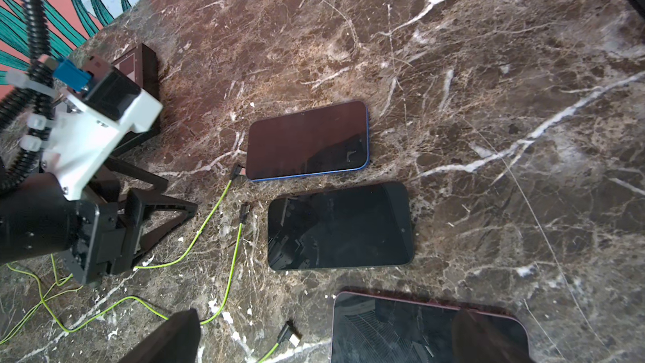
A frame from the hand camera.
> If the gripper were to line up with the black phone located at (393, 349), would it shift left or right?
Hmm, right.
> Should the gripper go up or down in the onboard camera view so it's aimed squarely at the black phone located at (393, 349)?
Down, as the camera sees it.
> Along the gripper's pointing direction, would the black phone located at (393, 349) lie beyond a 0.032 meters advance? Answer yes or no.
yes
